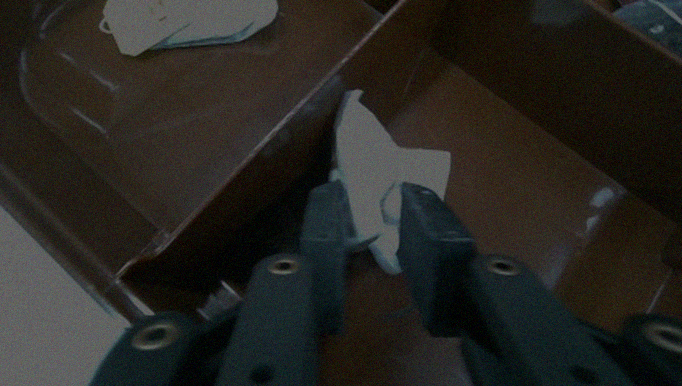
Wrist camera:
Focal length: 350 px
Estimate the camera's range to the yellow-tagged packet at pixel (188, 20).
13.0 centimetres

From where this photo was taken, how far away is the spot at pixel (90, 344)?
11.4 centimetres

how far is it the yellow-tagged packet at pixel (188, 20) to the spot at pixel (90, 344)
11.9 centimetres

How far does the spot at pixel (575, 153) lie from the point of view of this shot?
13.0 centimetres

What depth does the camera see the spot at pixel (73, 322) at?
11.6 centimetres

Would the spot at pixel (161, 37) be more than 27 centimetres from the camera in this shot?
no

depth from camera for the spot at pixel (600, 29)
9.3 centimetres

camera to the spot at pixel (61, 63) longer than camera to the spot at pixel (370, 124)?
yes

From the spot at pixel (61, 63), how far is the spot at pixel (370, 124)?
12.2 centimetres

